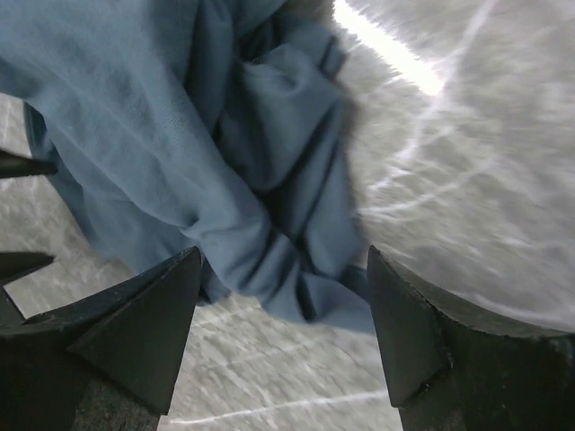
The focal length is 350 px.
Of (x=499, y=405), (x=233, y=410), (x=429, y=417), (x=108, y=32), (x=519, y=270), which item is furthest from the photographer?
(x=233, y=410)

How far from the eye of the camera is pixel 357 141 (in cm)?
18.8

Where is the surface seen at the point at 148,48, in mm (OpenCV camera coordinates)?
(-59, -66, 140)

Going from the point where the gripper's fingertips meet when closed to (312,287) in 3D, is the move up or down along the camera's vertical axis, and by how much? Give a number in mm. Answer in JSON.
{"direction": "down", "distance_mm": 21}

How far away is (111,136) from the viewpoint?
17.1cm

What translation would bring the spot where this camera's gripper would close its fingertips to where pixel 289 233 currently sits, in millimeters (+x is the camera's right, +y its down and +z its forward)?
(3, -7, 51)

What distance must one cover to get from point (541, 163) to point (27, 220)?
1.425 feet

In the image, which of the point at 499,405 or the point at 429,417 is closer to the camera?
the point at 499,405

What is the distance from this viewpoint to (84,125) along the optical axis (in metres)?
0.171

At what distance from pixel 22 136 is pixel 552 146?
414mm

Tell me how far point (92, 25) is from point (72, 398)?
0.461 feet

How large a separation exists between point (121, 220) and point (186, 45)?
0.390ft

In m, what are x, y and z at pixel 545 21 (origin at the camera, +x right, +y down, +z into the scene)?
(0.103, -0.079, 0.143)

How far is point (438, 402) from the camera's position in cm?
7.5

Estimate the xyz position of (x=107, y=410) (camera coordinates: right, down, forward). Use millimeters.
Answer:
(-42, 45, 79)

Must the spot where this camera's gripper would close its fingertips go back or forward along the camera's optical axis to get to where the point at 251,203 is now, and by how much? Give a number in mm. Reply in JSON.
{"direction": "forward", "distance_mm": 20}

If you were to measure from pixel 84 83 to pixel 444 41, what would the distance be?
162 millimetres

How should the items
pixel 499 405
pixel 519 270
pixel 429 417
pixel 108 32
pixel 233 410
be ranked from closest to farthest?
pixel 499 405 → pixel 429 417 → pixel 108 32 → pixel 519 270 → pixel 233 410

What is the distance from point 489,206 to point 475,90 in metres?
0.054

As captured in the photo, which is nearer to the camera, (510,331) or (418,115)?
(510,331)

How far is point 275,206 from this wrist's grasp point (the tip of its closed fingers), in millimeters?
58

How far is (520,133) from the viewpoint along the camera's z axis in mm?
154

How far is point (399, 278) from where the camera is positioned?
0.351 feet

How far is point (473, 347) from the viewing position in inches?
2.38

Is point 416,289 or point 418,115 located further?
point 418,115

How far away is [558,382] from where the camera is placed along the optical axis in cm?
4.5

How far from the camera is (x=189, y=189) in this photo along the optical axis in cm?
17.2
